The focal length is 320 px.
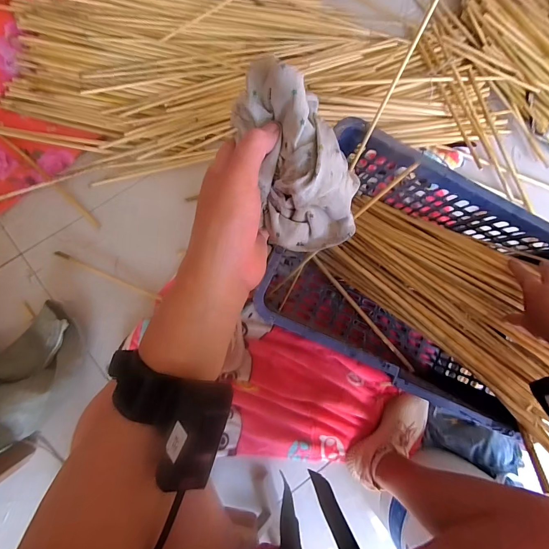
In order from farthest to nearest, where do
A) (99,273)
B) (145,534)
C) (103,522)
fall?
(99,273), (145,534), (103,522)

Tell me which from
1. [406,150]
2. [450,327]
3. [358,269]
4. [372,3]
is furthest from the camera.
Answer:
[372,3]

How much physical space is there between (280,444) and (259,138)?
0.714 m

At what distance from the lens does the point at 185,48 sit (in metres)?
0.735

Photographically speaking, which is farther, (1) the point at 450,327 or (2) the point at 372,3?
(2) the point at 372,3

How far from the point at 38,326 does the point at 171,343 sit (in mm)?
648

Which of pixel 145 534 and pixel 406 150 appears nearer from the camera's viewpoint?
pixel 145 534

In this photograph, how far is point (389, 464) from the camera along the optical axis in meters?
0.640

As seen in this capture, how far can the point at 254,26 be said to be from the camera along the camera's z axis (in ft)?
2.500

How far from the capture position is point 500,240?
0.611 meters

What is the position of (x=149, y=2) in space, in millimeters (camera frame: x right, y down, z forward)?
(-289, -630, 738)

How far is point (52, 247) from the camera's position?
0.735 m

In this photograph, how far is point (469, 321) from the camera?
55.5cm

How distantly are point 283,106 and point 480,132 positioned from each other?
775mm

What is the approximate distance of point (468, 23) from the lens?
801mm

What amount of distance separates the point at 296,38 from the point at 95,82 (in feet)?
1.594

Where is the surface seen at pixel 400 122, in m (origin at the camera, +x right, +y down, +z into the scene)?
(0.310, -0.374, 0.786)

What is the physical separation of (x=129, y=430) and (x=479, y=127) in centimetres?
93.8

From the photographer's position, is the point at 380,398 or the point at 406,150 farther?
the point at 380,398

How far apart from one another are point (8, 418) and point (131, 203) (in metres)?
0.496

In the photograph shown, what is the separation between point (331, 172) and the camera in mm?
228

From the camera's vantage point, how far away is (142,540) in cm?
22.8

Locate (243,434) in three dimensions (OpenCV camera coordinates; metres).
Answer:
(-0.070, 0.368, 0.738)
